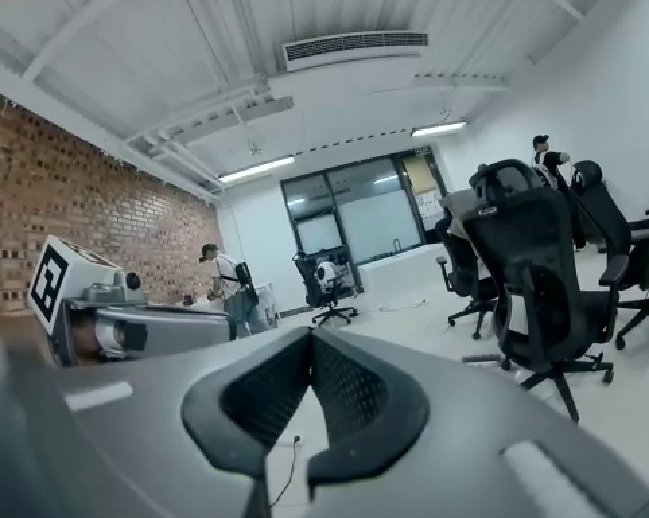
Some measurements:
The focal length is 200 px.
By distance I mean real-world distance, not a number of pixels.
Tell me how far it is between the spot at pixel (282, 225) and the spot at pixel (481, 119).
4.52 metres
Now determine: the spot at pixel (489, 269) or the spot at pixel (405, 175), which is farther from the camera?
The spot at pixel (405, 175)
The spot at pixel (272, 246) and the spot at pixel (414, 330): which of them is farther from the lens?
The spot at pixel (272, 246)
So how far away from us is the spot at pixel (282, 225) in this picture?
3.69 metres
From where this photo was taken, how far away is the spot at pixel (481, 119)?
2.88 metres
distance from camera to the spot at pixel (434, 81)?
1.98 metres
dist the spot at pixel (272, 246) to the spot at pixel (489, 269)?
3.36 metres
